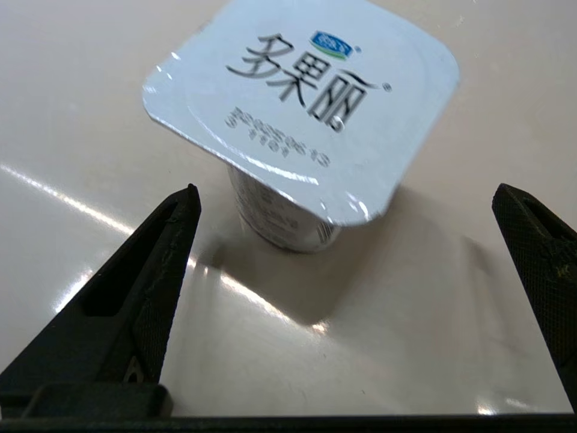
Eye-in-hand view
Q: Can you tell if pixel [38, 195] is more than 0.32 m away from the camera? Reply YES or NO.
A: NO
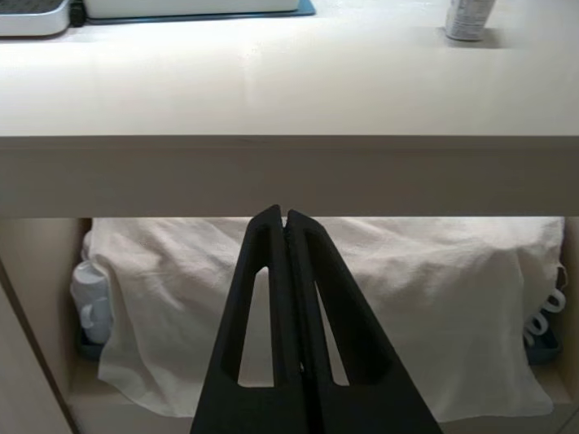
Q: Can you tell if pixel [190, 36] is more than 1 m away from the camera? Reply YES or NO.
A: NO
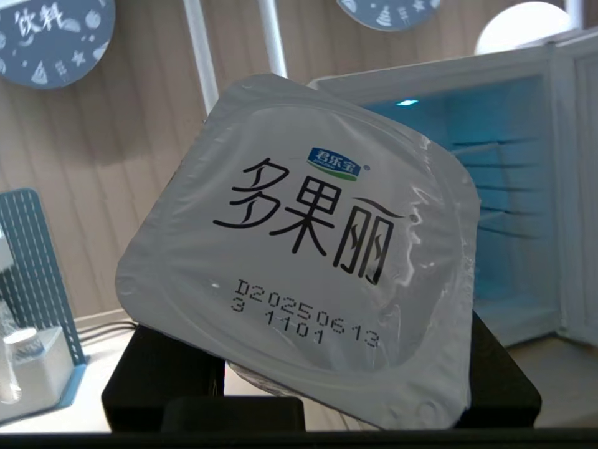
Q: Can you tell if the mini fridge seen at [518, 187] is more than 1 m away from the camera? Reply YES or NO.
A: NO
